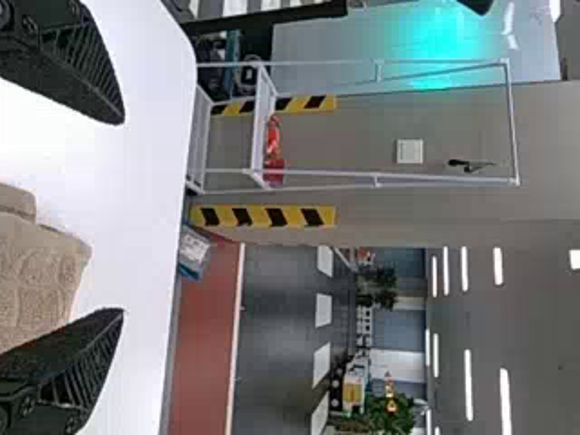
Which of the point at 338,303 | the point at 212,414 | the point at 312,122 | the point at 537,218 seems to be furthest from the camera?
the point at 338,303

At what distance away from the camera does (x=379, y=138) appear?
6.581ft

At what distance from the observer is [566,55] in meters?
3.792

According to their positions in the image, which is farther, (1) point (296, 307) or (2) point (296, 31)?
(1) point (296, 307)

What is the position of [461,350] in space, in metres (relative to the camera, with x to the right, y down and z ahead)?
(3.550, 2.768, 8.247)

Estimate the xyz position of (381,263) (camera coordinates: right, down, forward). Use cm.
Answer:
(340.7, 172.7, 1481.7)

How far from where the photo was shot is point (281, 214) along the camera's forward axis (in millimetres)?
2048

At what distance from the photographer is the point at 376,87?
2.080 meters

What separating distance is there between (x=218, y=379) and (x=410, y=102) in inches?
81.51

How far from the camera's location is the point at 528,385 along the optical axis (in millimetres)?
4621

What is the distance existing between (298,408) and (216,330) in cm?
326.3

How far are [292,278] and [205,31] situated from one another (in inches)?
136.45

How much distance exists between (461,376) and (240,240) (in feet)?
24.396

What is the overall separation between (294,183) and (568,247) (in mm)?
1649

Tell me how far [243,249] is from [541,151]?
6.620 ft

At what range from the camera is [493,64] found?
174.6 cm

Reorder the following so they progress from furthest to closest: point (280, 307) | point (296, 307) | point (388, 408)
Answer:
point (388, 408) > point (296, 307) > point (280, 307)

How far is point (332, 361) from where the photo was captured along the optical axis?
874.1 cm

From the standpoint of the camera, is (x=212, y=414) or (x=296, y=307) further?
(x=296, y=307)

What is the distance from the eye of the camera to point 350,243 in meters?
2.584

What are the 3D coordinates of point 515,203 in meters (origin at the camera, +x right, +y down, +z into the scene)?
(1.010, -0.061, 1.785)

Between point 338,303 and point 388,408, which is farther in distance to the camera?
point 338,303

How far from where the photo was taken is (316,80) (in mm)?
2122
